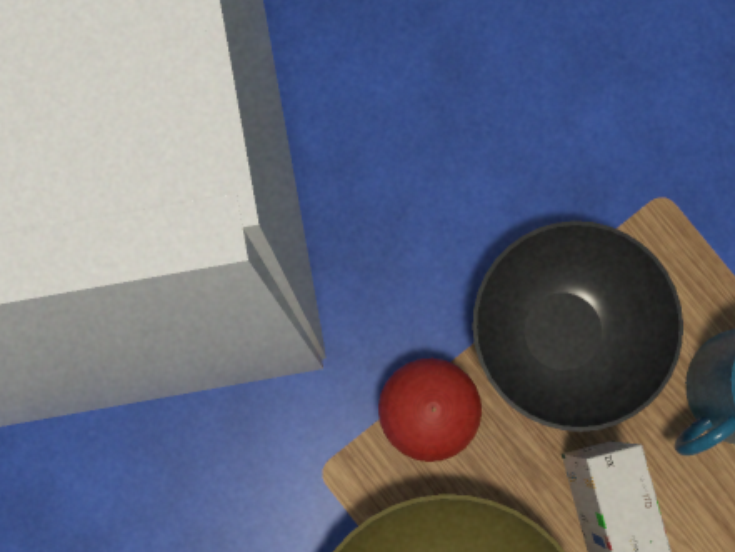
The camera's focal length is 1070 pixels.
Measured from the camera, point <399, 536> is 0.756m away.
From point <102, 312> to point <399, 536> it is 0.529m.
Point <194, 301> lies at roughly 0.275m from the camera.
The z-distance from the camera to point <569, 404> is 0.770m.
Out of point <102, 312> and point <27, 192>, the one further from the camera is point <102, 312>.
A straight line from point <554, 277> to point <569, 404> would be 0.095m long.
Point <554, 277> is at a depth of 0.795m.
